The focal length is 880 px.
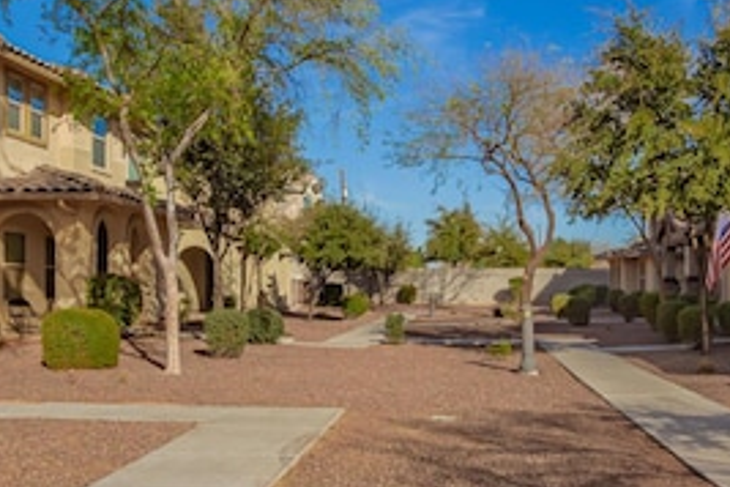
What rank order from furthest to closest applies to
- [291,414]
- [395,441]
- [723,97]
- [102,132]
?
[102,132]
[723,97]
[291,414]
[395,441]

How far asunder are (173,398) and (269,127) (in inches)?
396

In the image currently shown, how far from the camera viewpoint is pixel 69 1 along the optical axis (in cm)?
1456

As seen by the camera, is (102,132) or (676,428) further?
(102,132)

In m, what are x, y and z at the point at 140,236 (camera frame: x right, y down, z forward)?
(-6.26, -0.14, 26.18)

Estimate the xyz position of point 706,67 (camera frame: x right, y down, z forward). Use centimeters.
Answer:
(665, -342, 1653)

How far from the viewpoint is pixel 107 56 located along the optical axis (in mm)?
14885

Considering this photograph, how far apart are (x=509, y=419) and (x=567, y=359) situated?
798cm

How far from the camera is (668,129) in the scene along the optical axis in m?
16.0

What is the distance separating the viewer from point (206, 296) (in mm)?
33416

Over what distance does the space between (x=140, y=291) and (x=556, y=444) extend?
1785cm

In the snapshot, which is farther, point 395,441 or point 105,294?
point 105,294

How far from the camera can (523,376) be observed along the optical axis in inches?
610

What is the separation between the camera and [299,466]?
26.4 feet

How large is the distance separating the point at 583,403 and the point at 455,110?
11591 mm

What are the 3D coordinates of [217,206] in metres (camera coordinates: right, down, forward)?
(-3.60, -0.89, 22.86)

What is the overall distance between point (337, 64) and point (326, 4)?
1.24 meters

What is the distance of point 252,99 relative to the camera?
52.7ft

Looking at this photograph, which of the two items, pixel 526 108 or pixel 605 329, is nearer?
pixel 526 108

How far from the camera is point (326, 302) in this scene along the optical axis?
4439cm

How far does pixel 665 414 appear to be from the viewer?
10.5m

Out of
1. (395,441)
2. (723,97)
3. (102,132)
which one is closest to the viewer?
(395,441)

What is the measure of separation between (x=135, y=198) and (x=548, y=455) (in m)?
17.2
